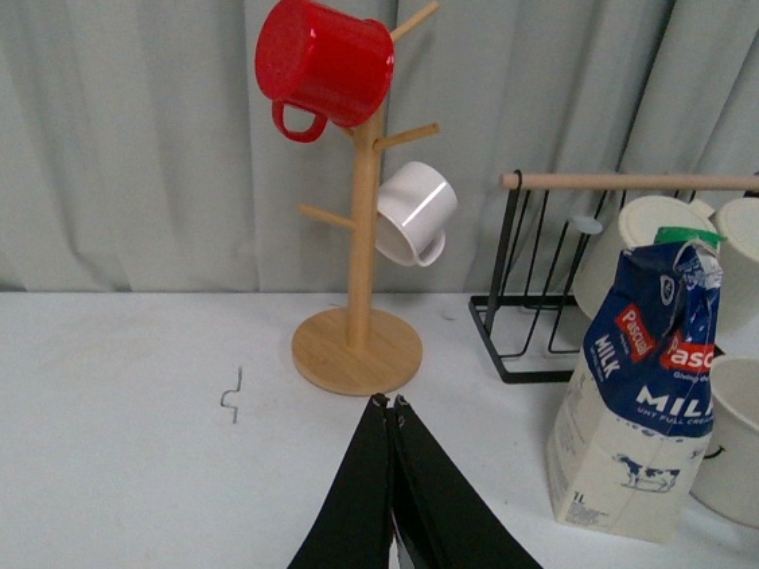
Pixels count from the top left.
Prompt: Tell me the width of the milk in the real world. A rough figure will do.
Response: around 0.09m

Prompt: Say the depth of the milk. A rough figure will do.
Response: around 0.29m

